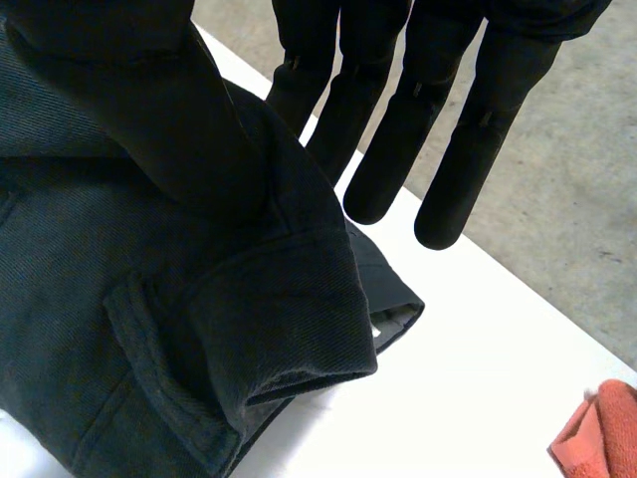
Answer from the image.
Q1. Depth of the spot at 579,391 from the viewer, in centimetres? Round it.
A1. Its depth is about 40 centimeters.

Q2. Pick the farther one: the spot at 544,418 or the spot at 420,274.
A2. The spot at 420,274 sits farther back.

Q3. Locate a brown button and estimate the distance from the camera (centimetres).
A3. This image doesn't seem to have a brown button in it.

